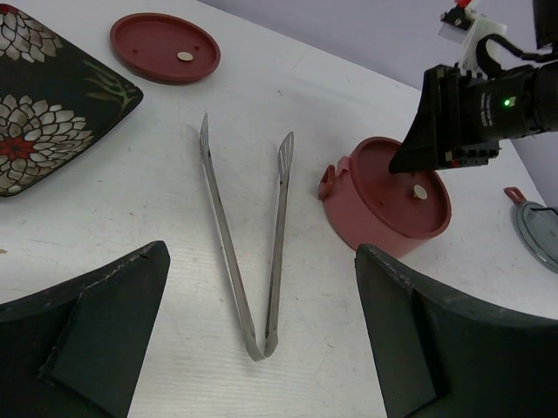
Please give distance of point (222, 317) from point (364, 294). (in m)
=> Around 0.212 meters, point to point.
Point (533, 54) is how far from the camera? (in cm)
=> The camera is 28.0 centimeters from point (533, 54).
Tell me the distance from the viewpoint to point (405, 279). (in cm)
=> Roughly 9.9 centimeters from the viewpoint.
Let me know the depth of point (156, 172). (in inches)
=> 14.7 inches or so.
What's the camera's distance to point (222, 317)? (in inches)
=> Approximately 12.6 inches.
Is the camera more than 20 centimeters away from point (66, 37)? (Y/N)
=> Y
